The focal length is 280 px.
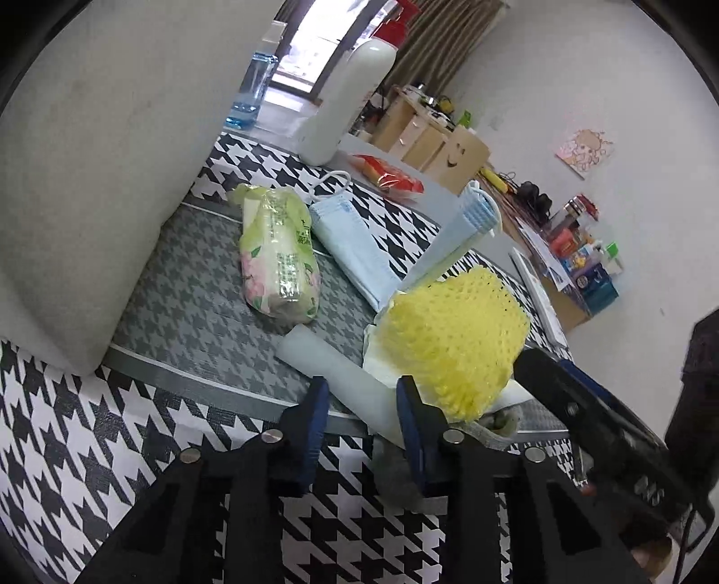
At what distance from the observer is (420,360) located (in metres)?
0.122

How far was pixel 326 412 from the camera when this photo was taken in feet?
0.343

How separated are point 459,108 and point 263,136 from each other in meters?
2.891

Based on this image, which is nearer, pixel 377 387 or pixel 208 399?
pixel 208 399

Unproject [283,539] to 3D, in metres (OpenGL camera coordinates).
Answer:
(-0.032, -0.093, -0.082)

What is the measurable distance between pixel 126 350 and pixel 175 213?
94mm

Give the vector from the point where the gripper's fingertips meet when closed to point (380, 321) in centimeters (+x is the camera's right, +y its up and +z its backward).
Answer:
(1.0, 3.0, -1.4)

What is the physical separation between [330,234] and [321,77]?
3829 millimetres

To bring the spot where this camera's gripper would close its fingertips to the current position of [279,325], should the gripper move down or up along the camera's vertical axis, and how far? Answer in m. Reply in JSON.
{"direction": "up", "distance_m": 0.028}

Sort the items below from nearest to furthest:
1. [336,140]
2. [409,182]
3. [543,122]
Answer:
[336,140] → [409,182] → [543,122]

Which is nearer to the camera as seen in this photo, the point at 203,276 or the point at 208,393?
the point at 208,393

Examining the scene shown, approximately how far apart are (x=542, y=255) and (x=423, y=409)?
76.0cm

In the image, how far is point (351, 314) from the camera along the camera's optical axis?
16.7cm

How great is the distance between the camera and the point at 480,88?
1850 millimetres

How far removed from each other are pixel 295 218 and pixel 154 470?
0.138 meters

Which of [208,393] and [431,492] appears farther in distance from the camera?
[208,393]

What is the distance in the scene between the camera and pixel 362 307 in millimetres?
175

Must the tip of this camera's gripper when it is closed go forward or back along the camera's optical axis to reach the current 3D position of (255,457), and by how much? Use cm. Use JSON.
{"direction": "back", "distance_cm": 6.2}

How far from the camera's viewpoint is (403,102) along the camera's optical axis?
74.71 inches

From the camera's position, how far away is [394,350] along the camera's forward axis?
0.437 feet

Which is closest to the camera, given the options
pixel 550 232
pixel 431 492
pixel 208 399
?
pixel 431 492

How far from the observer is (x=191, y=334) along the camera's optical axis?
0.110m

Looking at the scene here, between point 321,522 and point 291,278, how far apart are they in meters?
0.112

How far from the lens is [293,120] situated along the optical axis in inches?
11.65

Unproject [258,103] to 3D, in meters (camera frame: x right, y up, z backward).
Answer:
(-0.111, 0.225, -0.217)

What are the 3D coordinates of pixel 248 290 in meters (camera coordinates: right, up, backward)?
(-0.055, 0.011, -0.126)

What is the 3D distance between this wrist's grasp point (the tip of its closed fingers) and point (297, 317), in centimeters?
4.5
